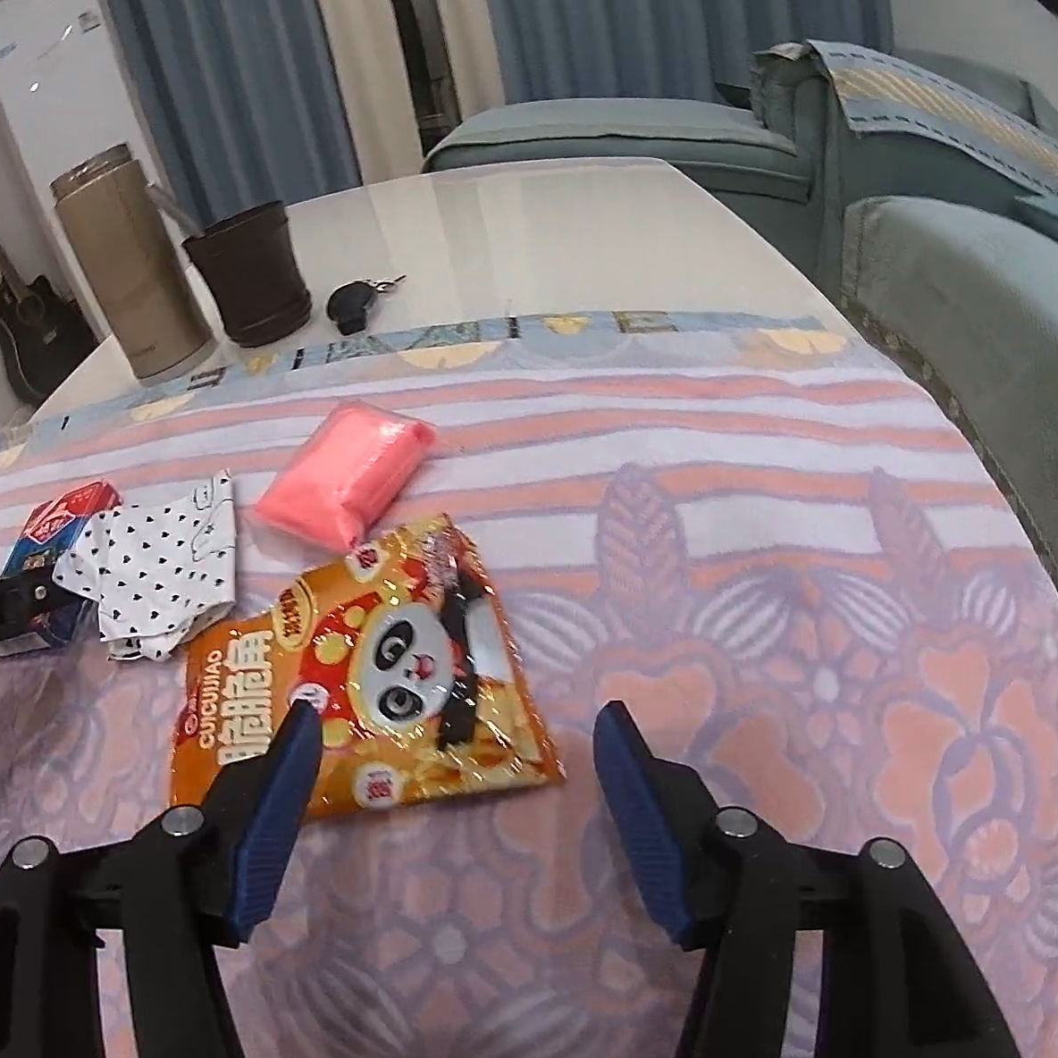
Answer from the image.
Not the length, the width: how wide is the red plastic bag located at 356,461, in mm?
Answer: 57 millimetres
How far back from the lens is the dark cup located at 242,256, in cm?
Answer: 29 centimetres
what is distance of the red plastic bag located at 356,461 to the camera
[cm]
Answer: 19 centimetres
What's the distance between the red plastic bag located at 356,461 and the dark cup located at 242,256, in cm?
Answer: 23 centimetres
